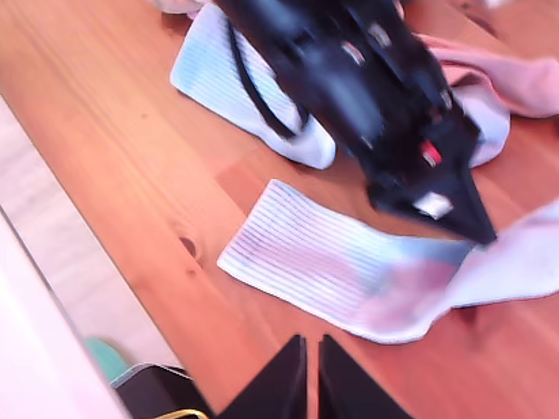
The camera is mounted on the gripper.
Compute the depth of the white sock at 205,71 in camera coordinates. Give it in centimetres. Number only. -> 44.6
